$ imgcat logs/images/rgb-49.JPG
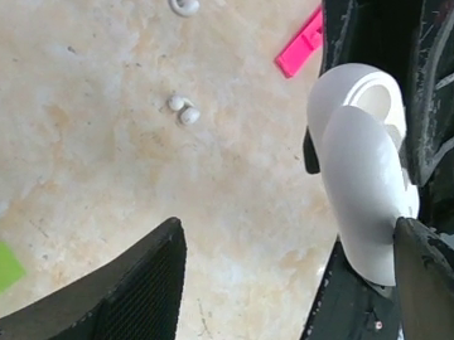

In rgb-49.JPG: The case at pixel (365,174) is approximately 22 millimeters in width.
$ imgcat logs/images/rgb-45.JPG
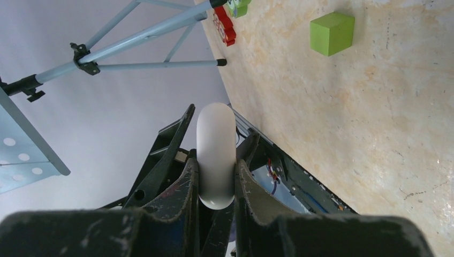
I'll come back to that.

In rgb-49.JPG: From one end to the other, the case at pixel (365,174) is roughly 66 millimeters.
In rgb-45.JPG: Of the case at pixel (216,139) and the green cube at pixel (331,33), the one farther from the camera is the green cube.
